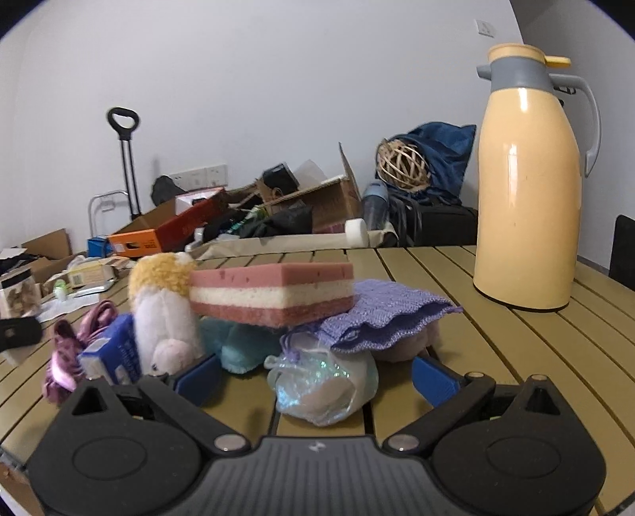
[request] Does the pink sponge surpass 60 mm in width?
[reply] No.
[request] Depth-wise, which is further back, the tall yellow thermos jug or the purple woven pouch? Tell me briefly.
[reply] the tall yellow thermos jug
[request] How far is the pink sponge from me, looking through this camera? Roughly is fine. Answer in a sentence.
[reply] I'd estimate 147 mm.
